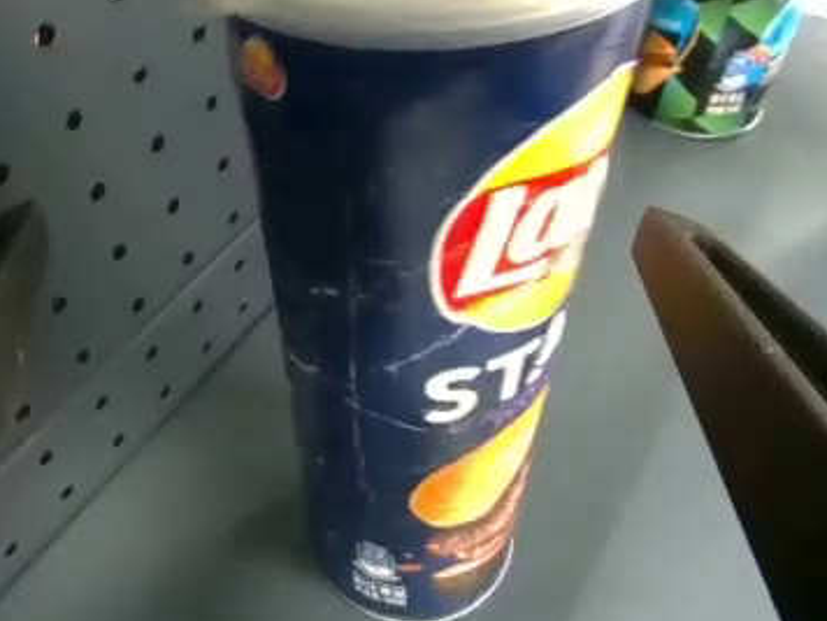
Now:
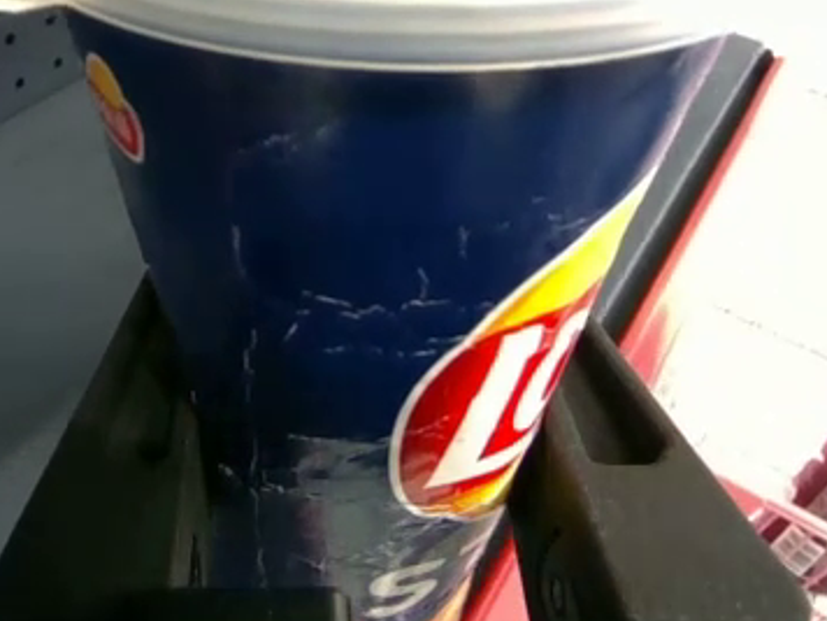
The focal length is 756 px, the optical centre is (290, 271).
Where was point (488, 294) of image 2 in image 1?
on the gripper
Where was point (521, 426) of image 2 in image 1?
on the gripper
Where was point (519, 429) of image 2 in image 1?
on the gripper
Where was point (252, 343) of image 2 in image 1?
on the gripper
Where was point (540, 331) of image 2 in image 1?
on the gripper
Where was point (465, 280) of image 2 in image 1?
on the gripper
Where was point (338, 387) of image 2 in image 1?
on the gripper
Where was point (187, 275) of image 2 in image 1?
on the gripper
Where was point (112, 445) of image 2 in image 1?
on the gripper
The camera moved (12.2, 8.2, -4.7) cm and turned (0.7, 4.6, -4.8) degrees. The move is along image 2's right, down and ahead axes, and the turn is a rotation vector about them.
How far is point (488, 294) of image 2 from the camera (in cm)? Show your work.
Same point in image 1: it moves with the camera, so can't triangulate
Depth by eye ≈ 6.2 cm
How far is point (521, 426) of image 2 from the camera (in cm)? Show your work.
Same point in image 1: it moves with the camera, so can't triangulate
Depth by eye ≈ 7.8 cm
